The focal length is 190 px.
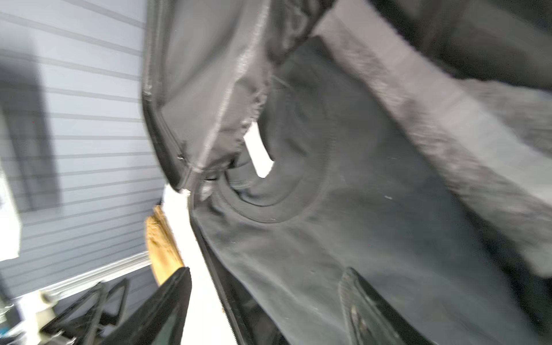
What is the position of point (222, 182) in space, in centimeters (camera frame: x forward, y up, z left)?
(26.1, -1.9, 5.9)

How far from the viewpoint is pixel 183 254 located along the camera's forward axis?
654 millimetres

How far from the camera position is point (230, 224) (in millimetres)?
251

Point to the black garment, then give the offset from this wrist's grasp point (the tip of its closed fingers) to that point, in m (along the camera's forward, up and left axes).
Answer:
(373, 223), offset (0.043, 0.013, -0.077)

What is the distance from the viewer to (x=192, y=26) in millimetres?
305

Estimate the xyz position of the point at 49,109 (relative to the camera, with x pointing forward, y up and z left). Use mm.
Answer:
(423, 122, 475)

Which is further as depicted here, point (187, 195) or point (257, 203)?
point (187, 195)

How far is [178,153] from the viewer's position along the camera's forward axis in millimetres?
359

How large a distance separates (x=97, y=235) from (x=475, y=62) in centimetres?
100.2

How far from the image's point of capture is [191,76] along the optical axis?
1.057ft

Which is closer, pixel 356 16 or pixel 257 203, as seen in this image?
pixel 356 16

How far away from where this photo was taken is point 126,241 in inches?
32.60

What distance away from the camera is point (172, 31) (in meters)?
0.372

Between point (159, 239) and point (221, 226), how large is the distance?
0.607 m

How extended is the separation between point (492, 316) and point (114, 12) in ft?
2.080

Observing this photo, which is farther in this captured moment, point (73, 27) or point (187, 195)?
point (73, 27)

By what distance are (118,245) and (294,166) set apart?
951mm

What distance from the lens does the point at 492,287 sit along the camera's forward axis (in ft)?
0.326
